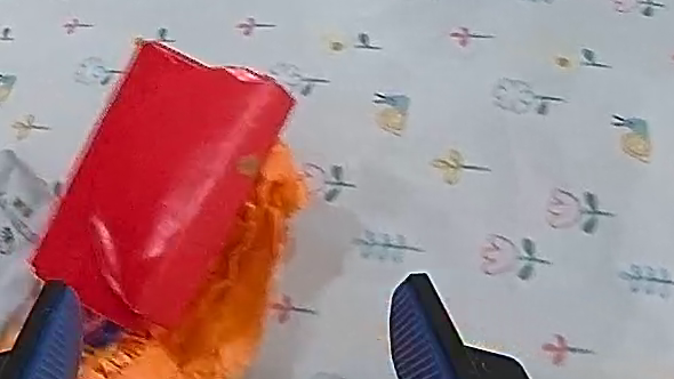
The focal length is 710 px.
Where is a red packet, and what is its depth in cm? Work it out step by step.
Position in the image: (163, 175)
Endpoints: (96, 312), (218, 67)
Size in pixels = √((218 − 96)² + (312 − 67)²) = 274 px
Real size ≈ 8.9 cm
Depth = focal length × real size / size in pixels = 710 × 8.9 / 274 = 23.1 cm
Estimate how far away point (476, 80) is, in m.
0.28
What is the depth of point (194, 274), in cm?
22.5
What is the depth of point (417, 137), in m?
0.27
